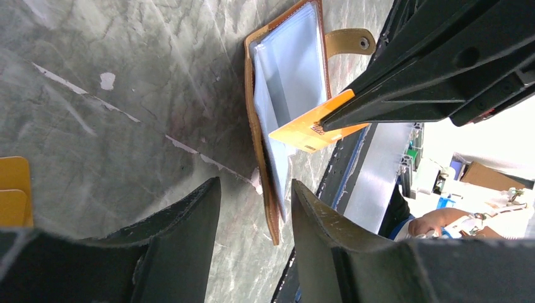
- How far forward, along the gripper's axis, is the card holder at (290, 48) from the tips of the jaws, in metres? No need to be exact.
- 0.09 m forward.
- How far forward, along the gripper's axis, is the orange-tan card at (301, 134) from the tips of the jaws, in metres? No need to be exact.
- 0.04 m forward.
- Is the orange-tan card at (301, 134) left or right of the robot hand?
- Right, as far as I can tell.
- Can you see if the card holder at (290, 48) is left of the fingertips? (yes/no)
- No.
